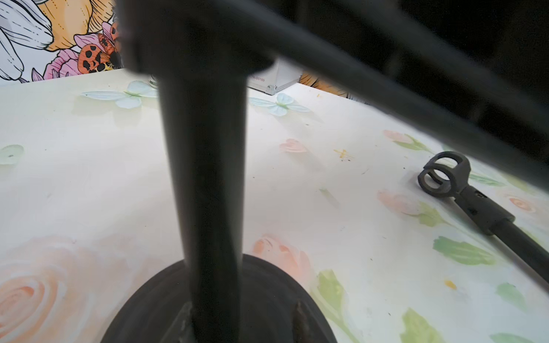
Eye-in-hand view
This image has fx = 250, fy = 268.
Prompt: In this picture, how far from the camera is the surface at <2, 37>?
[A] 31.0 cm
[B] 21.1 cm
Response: A

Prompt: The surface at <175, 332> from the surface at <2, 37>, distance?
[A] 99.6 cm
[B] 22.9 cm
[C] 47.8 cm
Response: C

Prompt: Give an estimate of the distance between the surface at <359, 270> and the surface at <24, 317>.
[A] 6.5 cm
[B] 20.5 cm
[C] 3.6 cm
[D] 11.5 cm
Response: B

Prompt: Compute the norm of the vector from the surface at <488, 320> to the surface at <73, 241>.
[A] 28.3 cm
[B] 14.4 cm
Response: A

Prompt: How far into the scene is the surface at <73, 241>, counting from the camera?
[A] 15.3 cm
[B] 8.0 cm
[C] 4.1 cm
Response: A

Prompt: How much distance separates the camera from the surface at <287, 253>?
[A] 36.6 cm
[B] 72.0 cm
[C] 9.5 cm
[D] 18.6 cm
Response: D

